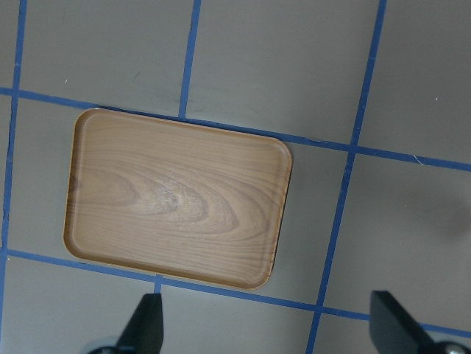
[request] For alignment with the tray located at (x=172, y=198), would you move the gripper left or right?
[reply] Left.
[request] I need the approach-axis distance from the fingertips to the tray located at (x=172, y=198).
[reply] Around 33.4 centimeters to go.
